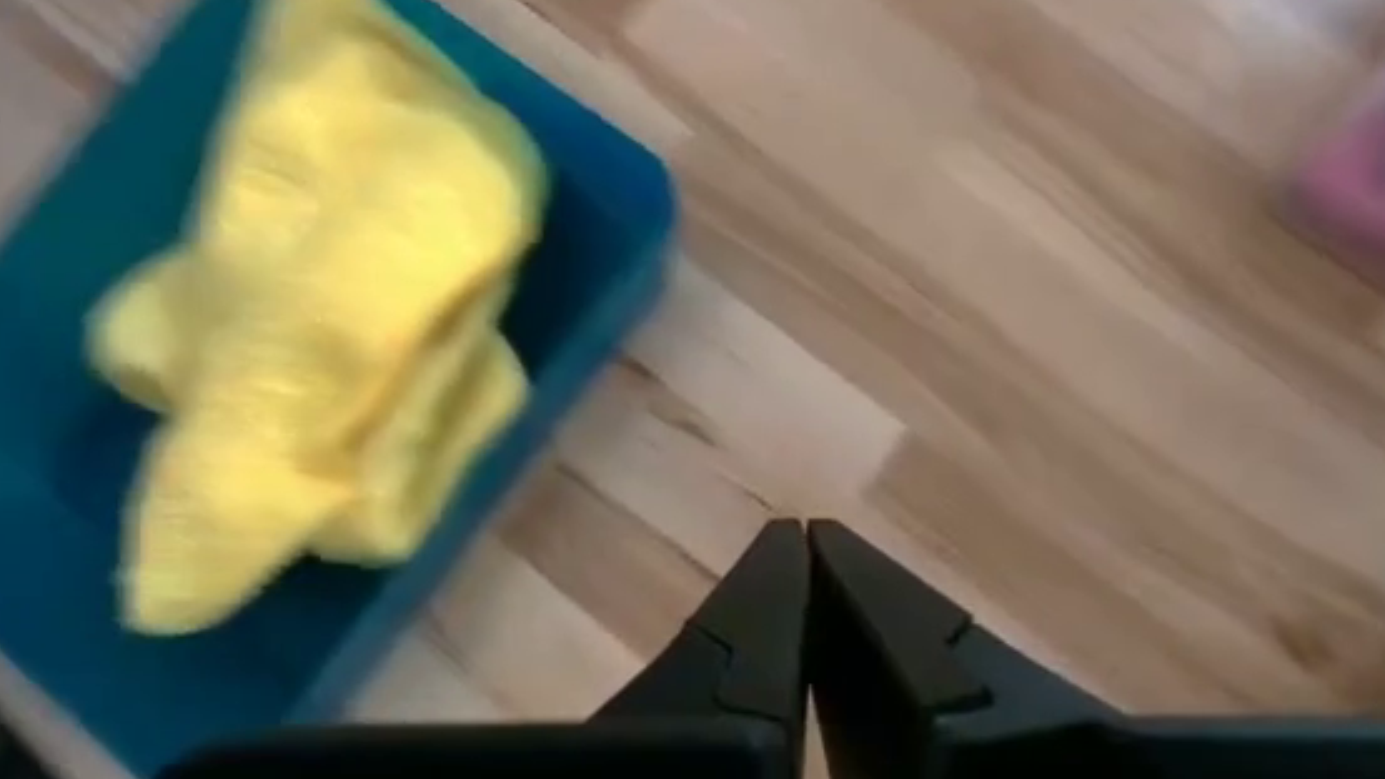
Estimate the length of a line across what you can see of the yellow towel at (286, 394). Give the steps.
Actual size ≈ 21.4 cm
Opposite edges: (158, 632), (459, 74)
Size in the image = sqrt((459 - 158)^2 + (632 - 74)^2) = 634 px
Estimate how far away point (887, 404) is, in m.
0.31
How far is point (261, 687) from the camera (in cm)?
30.4
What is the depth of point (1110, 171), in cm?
31.6
